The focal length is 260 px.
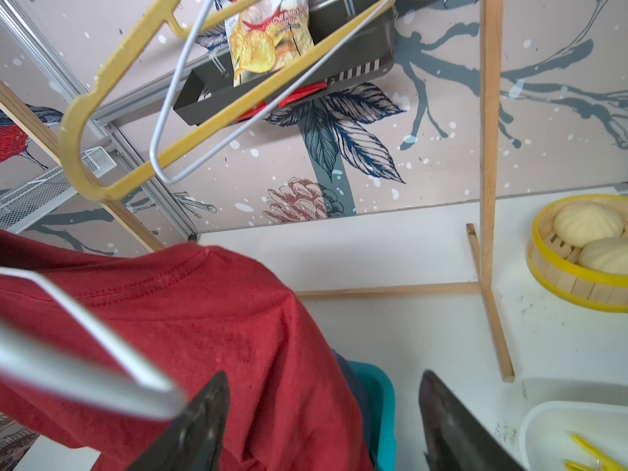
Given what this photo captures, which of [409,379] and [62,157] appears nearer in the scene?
[62,157]

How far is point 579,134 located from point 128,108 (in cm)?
100.8

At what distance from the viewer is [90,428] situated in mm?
215

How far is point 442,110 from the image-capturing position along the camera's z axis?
1.759 ft

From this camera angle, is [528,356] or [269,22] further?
[269,22]

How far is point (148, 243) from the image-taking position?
53.5cm

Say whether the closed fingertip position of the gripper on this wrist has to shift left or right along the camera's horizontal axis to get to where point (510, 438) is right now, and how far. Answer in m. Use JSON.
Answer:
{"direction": "right", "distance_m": 0.226}

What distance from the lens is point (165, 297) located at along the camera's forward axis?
19.4 cm

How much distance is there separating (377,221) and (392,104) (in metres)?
0.25

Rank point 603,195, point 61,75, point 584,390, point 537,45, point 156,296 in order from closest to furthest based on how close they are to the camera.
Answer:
point 156,296 → point 584,390 → point 603,195 → point 537,45 → point 61,75

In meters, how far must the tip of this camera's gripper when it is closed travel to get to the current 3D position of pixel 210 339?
0.13

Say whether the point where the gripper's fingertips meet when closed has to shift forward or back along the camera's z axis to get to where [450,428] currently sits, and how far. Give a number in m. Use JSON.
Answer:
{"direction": "back", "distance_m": 0.027}

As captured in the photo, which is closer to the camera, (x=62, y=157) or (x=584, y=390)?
(x=62, y=157)

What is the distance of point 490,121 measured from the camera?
25.5 centimetres

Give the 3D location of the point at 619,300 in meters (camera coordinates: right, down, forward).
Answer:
(0.402, 0.079, 0.335)

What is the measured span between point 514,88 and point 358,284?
1.486 feet

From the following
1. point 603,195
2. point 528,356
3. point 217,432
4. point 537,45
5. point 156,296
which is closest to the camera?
point 217,432

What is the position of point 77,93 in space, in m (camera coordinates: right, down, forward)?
(-0.613, -0.345, 0.700)

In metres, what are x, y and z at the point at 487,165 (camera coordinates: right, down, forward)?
(0.190, -0.072, 0.284)

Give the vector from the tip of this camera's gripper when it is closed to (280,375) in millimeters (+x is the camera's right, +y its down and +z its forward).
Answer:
(-28, 49, 105)

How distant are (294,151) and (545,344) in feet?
2.00

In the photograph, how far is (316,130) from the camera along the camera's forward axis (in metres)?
0.64

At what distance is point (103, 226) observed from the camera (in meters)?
0.77

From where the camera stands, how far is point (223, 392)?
8.9 centimetres

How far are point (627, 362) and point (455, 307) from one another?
19.3 cm

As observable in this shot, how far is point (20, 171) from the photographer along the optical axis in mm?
625

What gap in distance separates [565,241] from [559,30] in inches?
12.61
